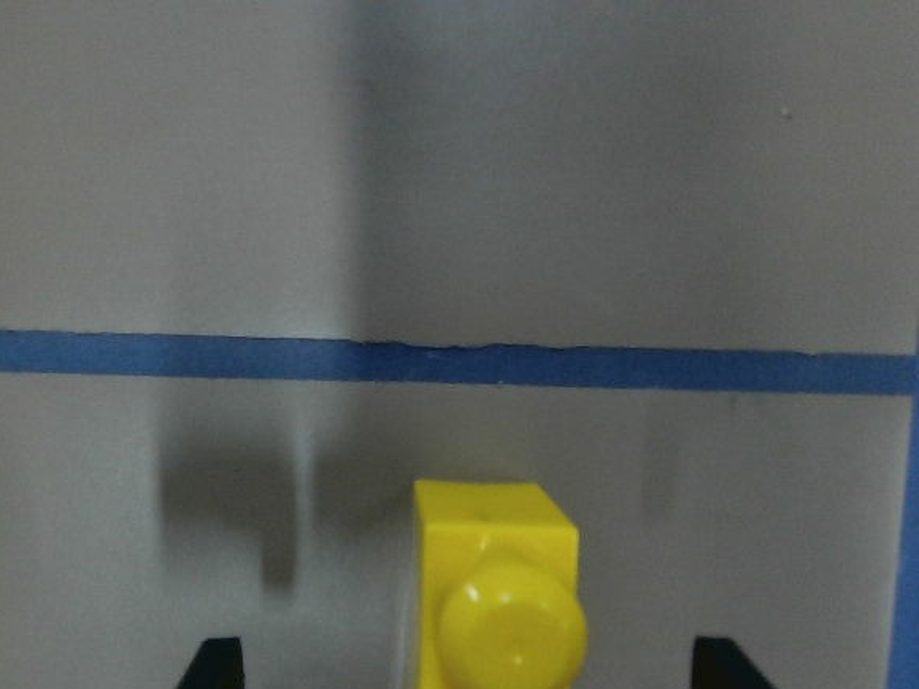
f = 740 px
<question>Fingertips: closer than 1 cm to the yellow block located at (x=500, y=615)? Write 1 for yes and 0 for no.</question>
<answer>0</answer>
